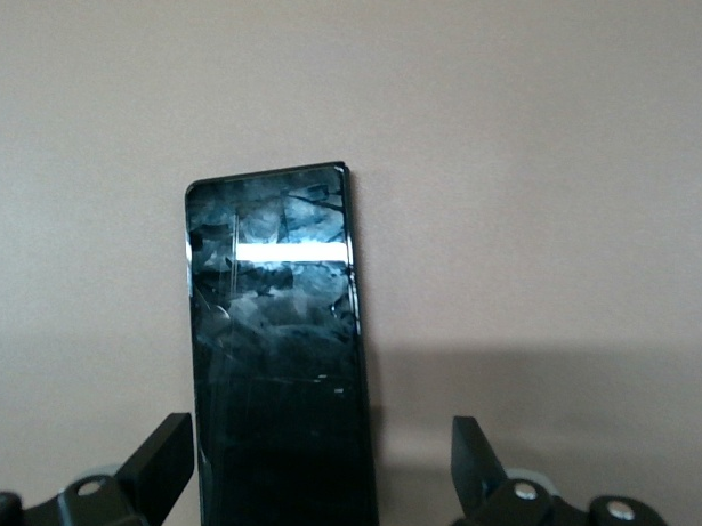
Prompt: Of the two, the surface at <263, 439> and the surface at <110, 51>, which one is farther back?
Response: the surface at <110, 51>

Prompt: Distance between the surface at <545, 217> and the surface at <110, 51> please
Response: 22.1 cm

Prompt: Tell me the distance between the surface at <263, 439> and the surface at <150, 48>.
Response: 19.2 cm

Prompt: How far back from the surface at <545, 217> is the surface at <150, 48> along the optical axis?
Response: 3.2 cm

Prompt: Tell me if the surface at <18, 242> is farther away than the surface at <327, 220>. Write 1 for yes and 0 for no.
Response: 1

